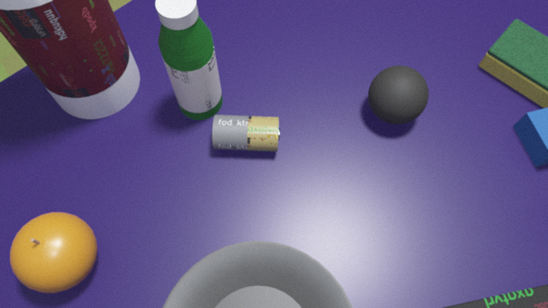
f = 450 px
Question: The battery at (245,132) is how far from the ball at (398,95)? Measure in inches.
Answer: 5.6 in

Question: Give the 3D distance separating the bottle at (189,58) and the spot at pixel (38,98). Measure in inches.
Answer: 7.9 in

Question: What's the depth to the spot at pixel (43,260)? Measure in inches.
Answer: 13.3 in

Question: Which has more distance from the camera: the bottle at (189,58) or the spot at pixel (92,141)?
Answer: the spot at pixel (92,141)

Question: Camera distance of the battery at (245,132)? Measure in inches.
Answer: 16.4 in

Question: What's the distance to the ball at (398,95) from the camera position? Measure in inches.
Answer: 16.2 in

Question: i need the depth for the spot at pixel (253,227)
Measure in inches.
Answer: 16.2 in

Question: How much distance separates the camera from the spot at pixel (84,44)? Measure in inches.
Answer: 14.4 in

